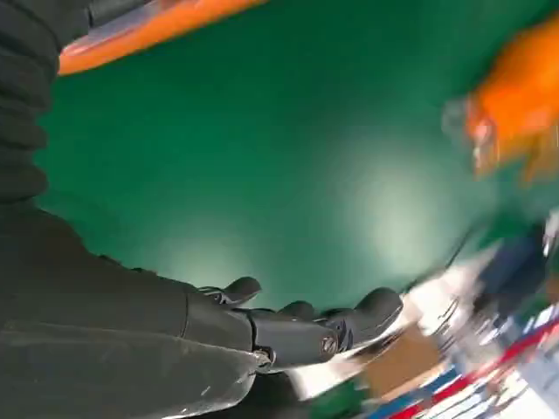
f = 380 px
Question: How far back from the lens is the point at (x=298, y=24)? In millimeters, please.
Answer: 242 millimeters

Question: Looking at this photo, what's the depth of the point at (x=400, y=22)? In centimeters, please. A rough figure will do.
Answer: 27 centimeters

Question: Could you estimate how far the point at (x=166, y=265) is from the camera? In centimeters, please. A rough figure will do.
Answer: 39 centimeters

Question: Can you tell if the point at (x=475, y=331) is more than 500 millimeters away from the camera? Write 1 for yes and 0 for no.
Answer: 1

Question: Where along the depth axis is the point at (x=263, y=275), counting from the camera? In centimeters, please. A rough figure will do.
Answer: 49 centimeters

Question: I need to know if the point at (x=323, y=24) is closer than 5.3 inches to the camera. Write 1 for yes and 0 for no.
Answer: 0

